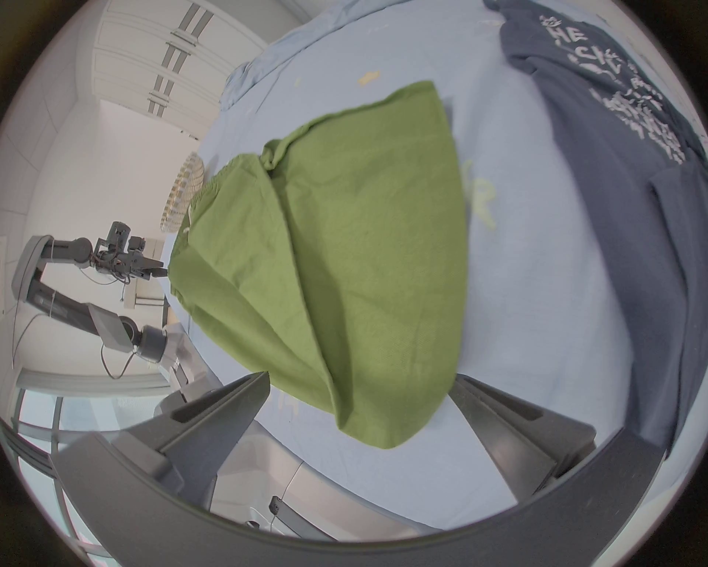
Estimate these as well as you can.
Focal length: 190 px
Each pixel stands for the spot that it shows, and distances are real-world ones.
Input: How far do you reckon pixel [256, 251] is from pixel [397, 227]? Reply in plain English.
Output: Roughly 5.5 inches.
Input: Does pixel [346, 158] fall at a range of less than 10 inches from the camera?
Output: yes
Input: Does the gap between the lens and pixel [221, 354] exceed 21 inches?
Output: no
